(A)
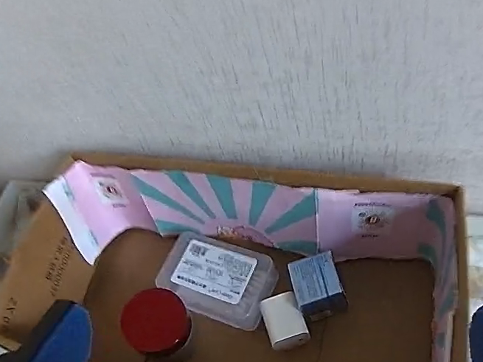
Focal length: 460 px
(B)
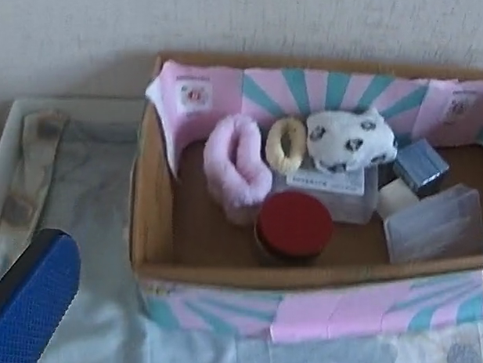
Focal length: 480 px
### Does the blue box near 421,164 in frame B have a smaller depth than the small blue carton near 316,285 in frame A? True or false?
False

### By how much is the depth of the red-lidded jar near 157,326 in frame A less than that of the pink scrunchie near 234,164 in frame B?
5.6 centimetres

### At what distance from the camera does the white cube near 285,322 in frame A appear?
32.7 centimetres

